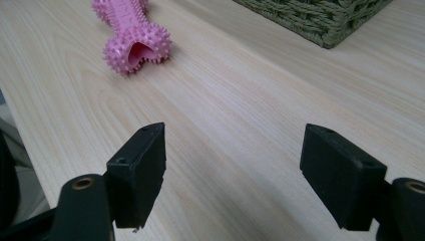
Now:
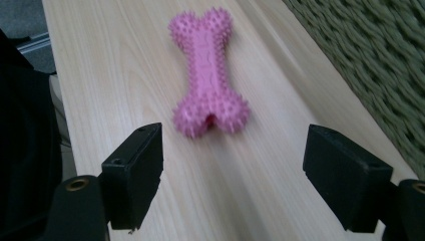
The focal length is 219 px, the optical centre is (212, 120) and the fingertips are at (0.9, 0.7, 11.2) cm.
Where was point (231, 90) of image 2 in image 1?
[149, 23]
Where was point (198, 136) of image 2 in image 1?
[133, 70]
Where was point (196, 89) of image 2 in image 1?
[120, 30]
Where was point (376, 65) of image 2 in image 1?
out of view
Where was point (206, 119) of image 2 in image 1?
[134, 50]
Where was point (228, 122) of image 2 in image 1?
[153, 46]
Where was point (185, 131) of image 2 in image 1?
[119, 67]
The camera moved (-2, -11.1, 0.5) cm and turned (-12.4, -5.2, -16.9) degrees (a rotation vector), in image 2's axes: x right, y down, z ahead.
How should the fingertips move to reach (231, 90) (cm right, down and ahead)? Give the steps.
In image 1: (149, 23)
Lens distortion: small
Corrected for the turn = (149, 23) rotated by (12.4, 5.2, 16.9) degrees = (204, -52)
Shift in y = -52 − 90 = -142 px
Pixels from centre = -52 − 120 = -172 px
Depth = (focal length × move down − pixels from centre × move ahead) / shift = (219 × (-11.1) − (-172) × 0.5) / (-142) = (-2430.9 − (-86)) / (-142) = -2344.9 / (-142) = 16.5 cm
Right of the camera = (x − centre x) × depth / focal length = (231 − 212) × 16.5 / 219 = 1.4 cm
Down from the camera = (y − centre y) × depth / focal length = (90 − 120) × 16.5 / 219 = -2.3 cm
From the fingertips = (right, down, depth) − fingertips = (1.4, -2.3, 16.5) − (0.9, 0.7, 11.2) = (0.5, -3.0, 5.3) cm
Would closing now pinch that exact spot? no
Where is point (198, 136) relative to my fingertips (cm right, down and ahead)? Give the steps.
In image 1: (133, 70)
Lens distortion: small
Corrected for the turn = (133, 70) rotated by (12.4, 5.2, 16.9) degrees = (175, -1)
Shift in y = -1 − 136 = -137 px
Pixels from centre = -1 − 120 = -121 px
Depth = (focal length × move down − pixels from centre × move ahead) / shift = (219 × (-11.1) − (-121) × 0.5) / (-137) = (-2430.9 − (-60.5)) / (-137) = -2370.4 / (-137) = 17.3 cm
Right of the camera = (x − centre x) × depth / focal length = (198 − 212) × 17.3 / 219 = -1.1 cm
Down from the camera = (y − centre y) × depth / focal length = (136 − 120) × 17.3 / 219 = 1.3 cm
From the fingertips = (right, down, depth) − fingertips = (-1.1, 1.3, 17.3) − (0.9, 0.7, 11.2) = (-2.0, 0.6, 6.1) cm
Would closing now pinch that exact spot? no
